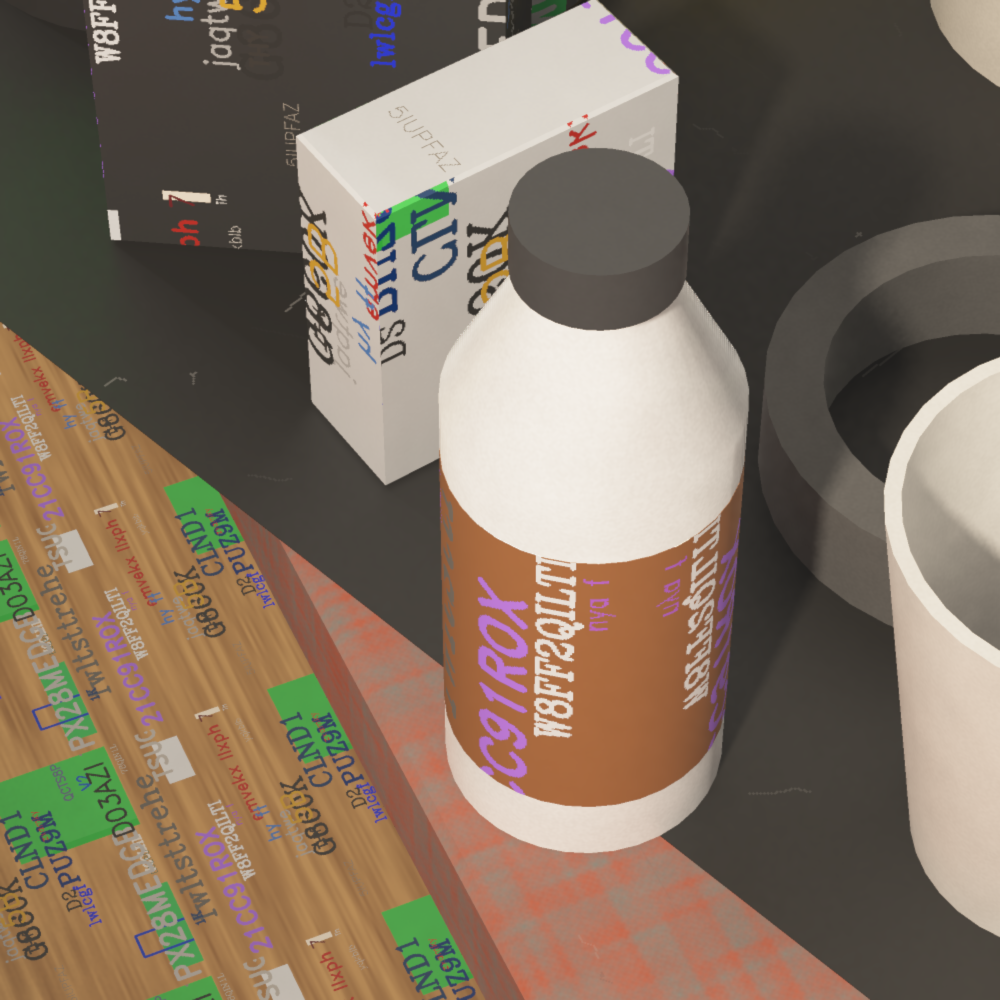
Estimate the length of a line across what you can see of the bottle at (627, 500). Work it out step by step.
True span ≈ 5.3 cm
Opposite edges: (440, 500), (741, 500)
Span in pixels = 741 - 440 = 301 px
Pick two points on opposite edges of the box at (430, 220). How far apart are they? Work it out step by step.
True span ≈ 9.7 cm
Opposite edges: (310, 365), (606, 10)
Span in pixels = √((606 - 310)² + (365 - 10)²) = 462 px
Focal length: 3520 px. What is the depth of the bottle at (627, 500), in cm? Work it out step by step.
Distance = focal length · true span / span in pixels = 3520 · 5.3 / 301 = 62.0 cm
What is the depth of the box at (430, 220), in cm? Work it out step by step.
Distance = focal length · true span / span in pixels = 3520 · 9.7 / 462 = 73.9 cm
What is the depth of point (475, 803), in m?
0.677
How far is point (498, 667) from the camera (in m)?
0.638
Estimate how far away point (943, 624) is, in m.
0.591
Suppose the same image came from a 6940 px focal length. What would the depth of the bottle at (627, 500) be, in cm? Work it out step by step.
Distance = focal length · true span / span in pixels = 6940 · 5.3 / 301 = 122.2 cm
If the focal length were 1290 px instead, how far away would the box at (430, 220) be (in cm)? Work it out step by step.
Distance = focal length · true span / span in pixels = 1290 · 9.7 / 462 = 27.1 cm
